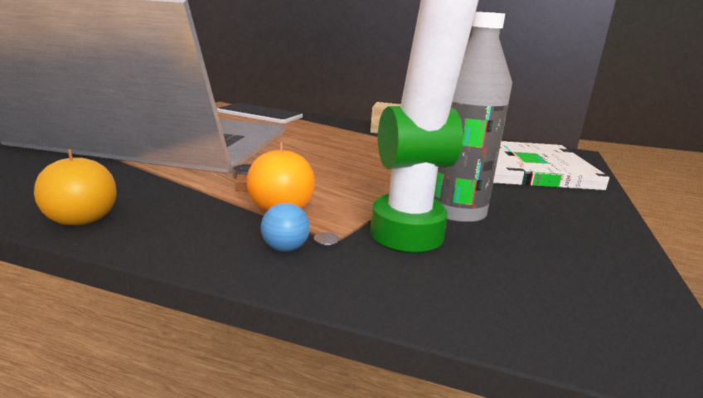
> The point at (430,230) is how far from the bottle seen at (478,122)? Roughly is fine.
12 centimeters
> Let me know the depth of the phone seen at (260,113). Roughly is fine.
87 centimeters
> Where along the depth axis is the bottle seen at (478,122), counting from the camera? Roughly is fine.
45 centimeters
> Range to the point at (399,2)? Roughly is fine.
108 centimeters
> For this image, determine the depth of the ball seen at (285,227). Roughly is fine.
38 centimeters
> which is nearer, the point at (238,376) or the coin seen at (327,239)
The coin seen at (327,239)
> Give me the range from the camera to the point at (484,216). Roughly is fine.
50 centimeters
